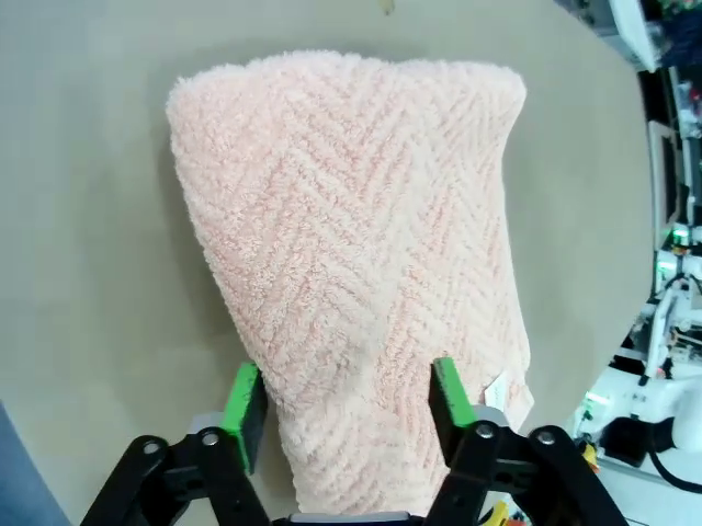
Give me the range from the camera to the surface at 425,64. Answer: Looks like 16.9 centimeters.
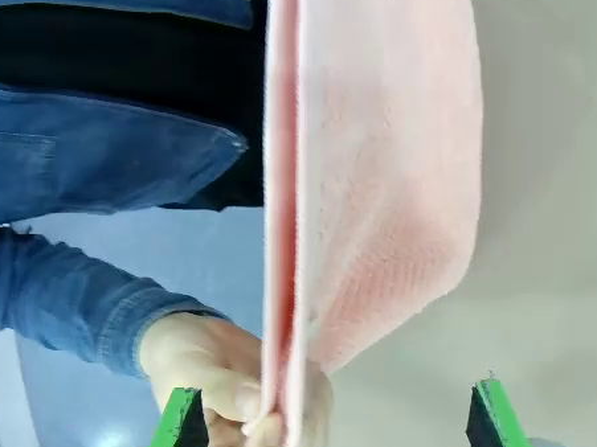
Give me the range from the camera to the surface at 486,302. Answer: Looks like 56.8 centimeters.
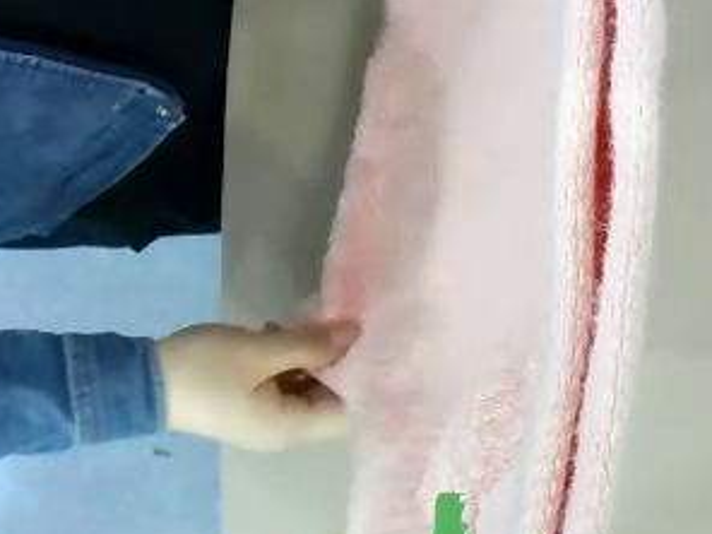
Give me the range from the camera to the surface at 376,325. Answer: Looks like 53.4 centimeters.
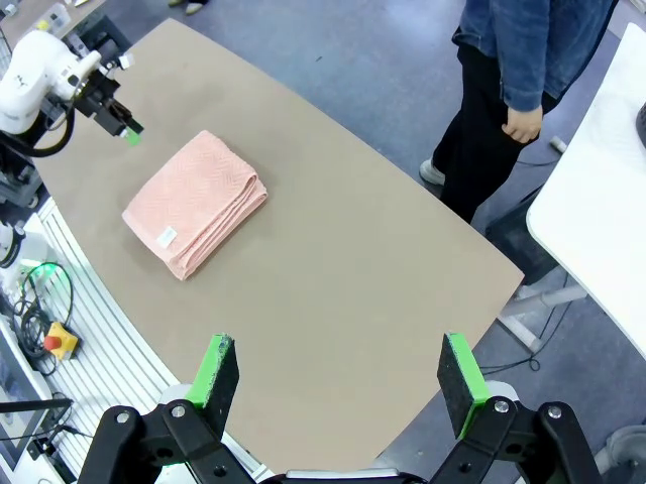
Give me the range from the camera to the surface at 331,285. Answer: Looks like 66.5 centimeters.
